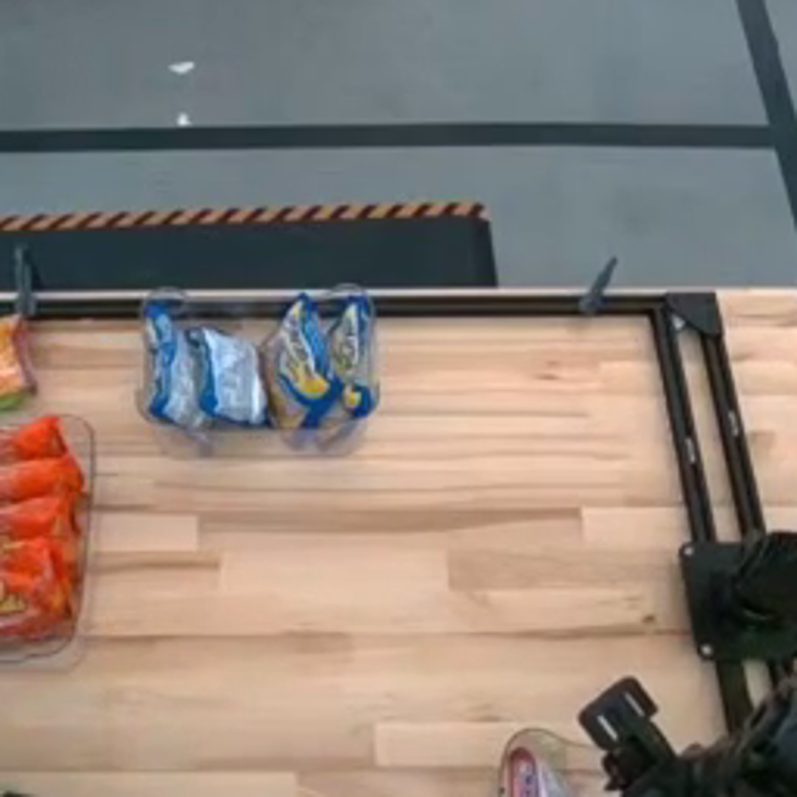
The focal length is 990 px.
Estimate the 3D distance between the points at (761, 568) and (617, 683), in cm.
23.6
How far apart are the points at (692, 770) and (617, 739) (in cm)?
6.0
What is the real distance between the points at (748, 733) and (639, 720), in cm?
14.3
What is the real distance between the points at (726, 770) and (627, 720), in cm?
13.9
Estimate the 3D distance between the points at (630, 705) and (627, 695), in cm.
0.7
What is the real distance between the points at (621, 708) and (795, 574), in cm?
26.1
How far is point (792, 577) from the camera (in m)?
0.89
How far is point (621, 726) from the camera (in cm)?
73.2
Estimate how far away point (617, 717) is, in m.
0.73
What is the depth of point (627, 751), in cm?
73.9
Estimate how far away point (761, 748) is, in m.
0.59
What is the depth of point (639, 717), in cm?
73.8
